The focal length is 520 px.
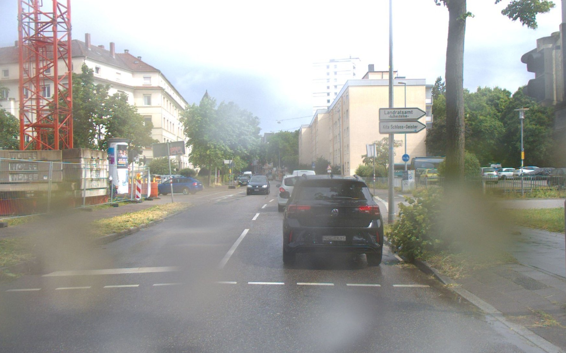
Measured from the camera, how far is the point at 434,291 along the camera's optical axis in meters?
9.33

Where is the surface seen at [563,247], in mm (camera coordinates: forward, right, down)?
(9404, 5128, 1237)

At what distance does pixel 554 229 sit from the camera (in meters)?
12.4

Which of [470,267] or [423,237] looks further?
[423,237]

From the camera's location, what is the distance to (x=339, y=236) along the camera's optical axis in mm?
8602

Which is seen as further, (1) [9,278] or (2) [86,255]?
(2) [86,255]

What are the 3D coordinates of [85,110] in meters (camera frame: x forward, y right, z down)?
(37.86, -14.19, -4.54)

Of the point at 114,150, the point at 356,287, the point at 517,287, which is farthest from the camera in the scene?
the point at 114,150

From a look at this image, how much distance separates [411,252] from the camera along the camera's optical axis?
9.61 metres

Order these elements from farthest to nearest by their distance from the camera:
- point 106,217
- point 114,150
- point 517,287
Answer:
point 114,150 → point 106,217 → point 517,287

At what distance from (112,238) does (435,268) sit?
349 inches

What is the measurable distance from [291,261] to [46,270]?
14.5 feet

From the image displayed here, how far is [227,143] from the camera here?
65130mm

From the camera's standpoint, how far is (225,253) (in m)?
10.5

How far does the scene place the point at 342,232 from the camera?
28.3 feet

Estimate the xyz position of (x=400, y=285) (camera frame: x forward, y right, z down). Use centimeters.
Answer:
(845, 191, 170)

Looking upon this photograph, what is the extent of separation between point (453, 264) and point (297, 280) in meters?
2.54

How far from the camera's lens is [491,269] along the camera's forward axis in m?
7.81

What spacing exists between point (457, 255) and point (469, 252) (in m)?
0.25

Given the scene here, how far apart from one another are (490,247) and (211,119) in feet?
186

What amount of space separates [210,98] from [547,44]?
2407 inches

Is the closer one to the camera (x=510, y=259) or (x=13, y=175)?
(x=510, y=259)

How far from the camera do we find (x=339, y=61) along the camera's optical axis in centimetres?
1536
